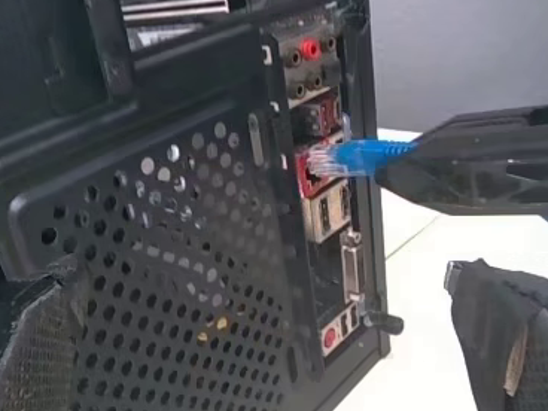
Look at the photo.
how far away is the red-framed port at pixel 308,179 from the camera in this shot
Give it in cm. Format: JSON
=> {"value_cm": 24.4}
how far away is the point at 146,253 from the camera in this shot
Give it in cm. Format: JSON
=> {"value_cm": 17.8}
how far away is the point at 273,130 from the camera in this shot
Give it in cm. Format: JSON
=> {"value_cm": 21.6}
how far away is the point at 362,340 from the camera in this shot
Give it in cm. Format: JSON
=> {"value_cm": 30.2}
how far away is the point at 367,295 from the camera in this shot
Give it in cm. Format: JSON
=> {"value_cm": 29.8}
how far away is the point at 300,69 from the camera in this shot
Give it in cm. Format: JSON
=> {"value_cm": 22.4}
